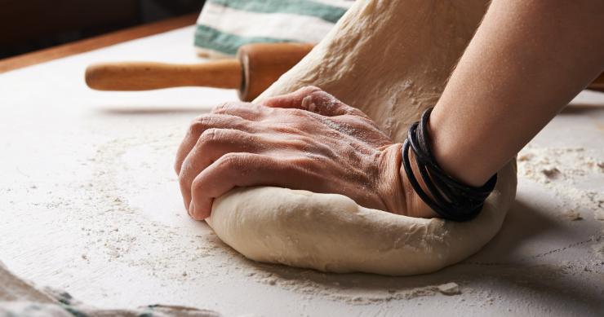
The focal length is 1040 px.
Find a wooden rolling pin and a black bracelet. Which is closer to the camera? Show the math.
Wooden rolling pin: pixel (203, 74), depth ≈ 92.7 cm
Black bracelet: pixel (439, 181), depth ≈ 60.2 cm
Depths: 60.2 < 92.7
Closer to the camera: black bracelet
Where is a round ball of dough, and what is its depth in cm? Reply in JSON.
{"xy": [351, 230], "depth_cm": 58.9}
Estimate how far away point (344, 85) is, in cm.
73.7
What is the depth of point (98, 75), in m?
0.91
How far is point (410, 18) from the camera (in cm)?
73.7
